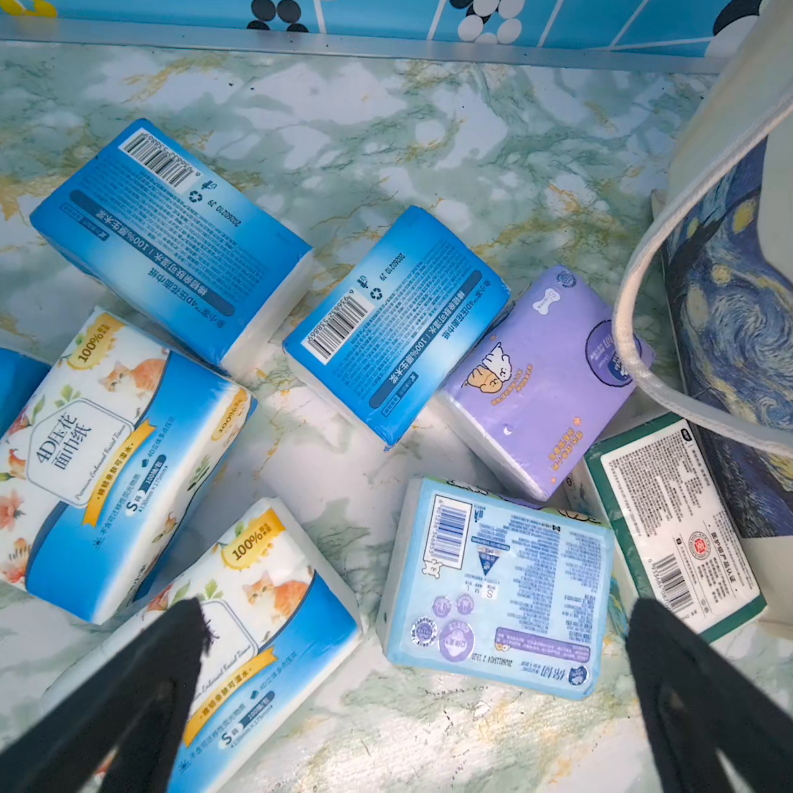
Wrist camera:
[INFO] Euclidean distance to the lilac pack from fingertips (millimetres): 222
